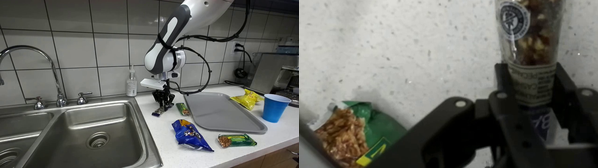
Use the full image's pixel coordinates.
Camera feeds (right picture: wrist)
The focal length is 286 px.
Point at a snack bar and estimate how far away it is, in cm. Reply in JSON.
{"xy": [531, 23], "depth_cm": 13.6}
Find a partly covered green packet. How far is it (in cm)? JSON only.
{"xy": [358, 139], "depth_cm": 17.4}
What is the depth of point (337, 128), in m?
0.179
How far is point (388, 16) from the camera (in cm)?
16.8
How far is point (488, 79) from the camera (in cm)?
17.7
